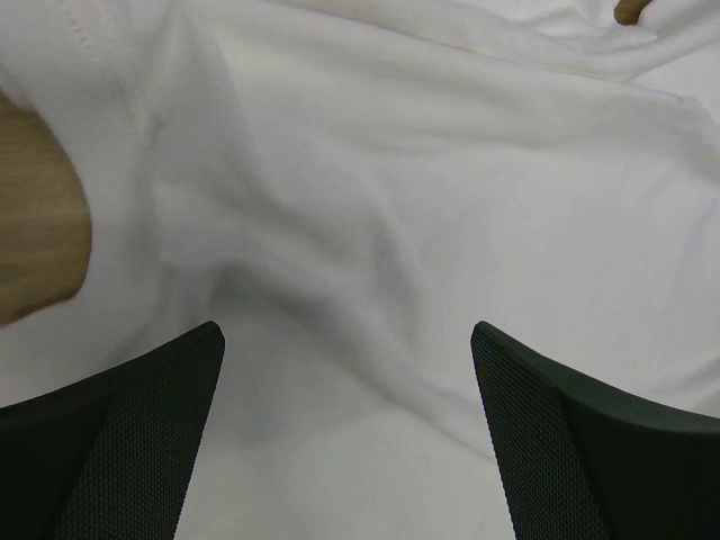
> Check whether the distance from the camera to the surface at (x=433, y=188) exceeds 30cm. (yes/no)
No.
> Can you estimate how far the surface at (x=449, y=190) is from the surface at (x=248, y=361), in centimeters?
11.6
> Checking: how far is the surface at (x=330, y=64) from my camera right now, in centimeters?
17.2
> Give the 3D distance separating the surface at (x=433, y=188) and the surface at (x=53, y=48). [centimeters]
14.8
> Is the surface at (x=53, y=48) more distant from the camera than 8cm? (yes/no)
Yes.
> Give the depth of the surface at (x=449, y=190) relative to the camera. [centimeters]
20.2
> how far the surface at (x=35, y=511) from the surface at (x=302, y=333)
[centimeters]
12.5
